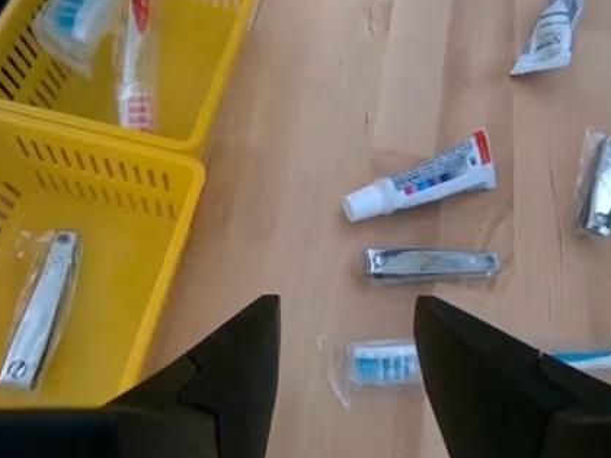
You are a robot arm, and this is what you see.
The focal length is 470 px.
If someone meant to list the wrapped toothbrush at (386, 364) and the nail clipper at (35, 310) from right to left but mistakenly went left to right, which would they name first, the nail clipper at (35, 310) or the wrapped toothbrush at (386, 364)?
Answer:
the nail clipper
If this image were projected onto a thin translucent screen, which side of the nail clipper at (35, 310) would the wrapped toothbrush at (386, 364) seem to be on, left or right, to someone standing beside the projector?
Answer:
right
